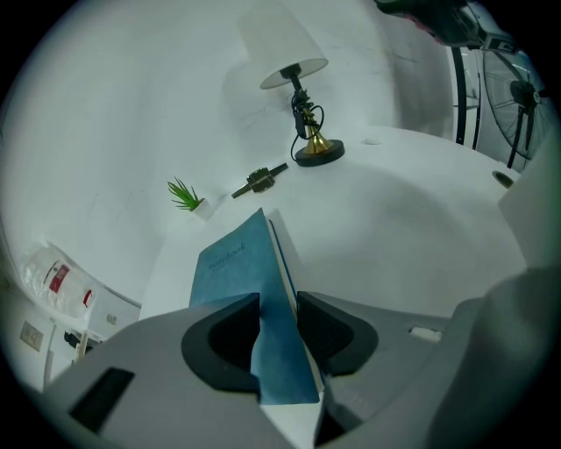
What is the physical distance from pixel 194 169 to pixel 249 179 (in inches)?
7.43

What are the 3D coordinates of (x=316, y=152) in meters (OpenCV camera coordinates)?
(0.089, -0.175, 0.292)

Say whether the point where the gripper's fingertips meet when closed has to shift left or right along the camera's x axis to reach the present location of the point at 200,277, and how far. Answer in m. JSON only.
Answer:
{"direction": "left", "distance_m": 0.126}

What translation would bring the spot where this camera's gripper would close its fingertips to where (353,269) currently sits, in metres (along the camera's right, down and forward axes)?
(0.066, -0.008, 0.008)

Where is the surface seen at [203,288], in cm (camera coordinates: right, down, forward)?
(-10.2, 8.7, 15.3)

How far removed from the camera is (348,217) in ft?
0.543

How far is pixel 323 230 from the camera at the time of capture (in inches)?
6.63

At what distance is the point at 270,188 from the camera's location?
0.303 meters

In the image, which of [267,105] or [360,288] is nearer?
[360,288]

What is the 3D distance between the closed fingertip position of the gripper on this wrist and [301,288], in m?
0.027

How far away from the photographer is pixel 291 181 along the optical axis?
0.286 metres

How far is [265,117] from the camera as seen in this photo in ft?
1.028

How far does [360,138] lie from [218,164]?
428 mm

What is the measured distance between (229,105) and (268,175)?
0.228 meters

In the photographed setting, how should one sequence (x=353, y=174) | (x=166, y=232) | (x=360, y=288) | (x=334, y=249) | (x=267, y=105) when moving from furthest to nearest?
(x=166, y=232), (x=267, y=105), (x=353, y=174), (x=334, y=249), (x=360, y=288)

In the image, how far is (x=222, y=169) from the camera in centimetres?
35.8

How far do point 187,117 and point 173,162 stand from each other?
13.2cm

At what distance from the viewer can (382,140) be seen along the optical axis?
0.876 ft

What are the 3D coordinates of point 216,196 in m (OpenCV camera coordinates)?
(-0.204, -0.088, 0.397)

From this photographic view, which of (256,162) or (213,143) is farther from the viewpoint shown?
(256,162)

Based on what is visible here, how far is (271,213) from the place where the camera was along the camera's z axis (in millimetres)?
238

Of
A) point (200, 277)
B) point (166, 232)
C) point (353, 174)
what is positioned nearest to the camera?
point (200, 277)

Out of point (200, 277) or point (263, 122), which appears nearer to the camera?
point (200, 277)

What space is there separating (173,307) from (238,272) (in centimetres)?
17.9

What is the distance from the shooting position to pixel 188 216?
396 mm

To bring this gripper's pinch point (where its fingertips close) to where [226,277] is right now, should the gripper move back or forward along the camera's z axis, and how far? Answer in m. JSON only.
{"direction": "forward", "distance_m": 0.038}

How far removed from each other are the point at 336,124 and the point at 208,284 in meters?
0.562
